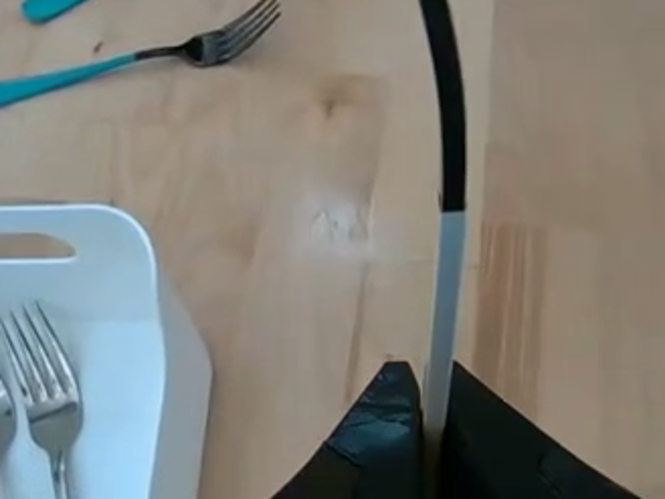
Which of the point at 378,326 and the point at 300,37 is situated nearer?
the point at 378,326

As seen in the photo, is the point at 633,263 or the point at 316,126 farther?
the point at 316,126

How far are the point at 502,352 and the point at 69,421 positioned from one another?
16.8 centimetres

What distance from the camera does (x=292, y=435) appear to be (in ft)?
0.80

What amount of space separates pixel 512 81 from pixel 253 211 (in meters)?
0.13

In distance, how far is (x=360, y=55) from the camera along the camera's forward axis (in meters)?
0.32

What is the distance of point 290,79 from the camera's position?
321 mm

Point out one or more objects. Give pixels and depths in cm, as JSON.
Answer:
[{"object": "white bin", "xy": [114, 459], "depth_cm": 24.3}]

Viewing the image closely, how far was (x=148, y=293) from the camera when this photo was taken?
9.40 inches

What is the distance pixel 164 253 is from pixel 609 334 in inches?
7.28

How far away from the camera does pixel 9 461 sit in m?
0.24

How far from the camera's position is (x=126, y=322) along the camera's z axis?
262 millimetres

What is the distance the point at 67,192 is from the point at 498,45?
8.40 inches

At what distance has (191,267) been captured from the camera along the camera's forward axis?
0.28 meters

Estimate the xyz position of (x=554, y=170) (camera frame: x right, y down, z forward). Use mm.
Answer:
(95, -33, 280)

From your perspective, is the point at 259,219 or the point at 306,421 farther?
the point at 259,219

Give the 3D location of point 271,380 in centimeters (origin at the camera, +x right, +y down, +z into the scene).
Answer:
(-2.4, 5.1, 25.5)

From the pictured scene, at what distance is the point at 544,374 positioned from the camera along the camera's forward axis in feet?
0.79
